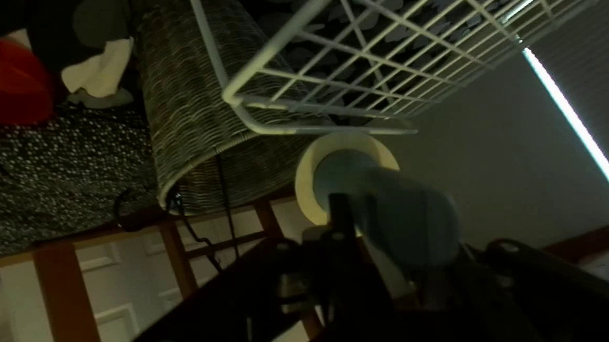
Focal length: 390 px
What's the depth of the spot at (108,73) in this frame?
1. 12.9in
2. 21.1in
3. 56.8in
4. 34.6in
2. 21.1in
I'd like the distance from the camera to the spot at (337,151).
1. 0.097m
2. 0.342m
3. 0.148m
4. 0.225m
4. 0.225m
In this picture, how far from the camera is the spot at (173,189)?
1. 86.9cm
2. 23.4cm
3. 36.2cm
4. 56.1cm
4. 56.1cm
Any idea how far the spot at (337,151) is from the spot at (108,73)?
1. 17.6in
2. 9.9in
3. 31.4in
1. 17.6in
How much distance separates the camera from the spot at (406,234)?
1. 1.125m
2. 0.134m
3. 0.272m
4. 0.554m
2. 0.134m
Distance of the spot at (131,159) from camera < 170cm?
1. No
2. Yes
2. Yes
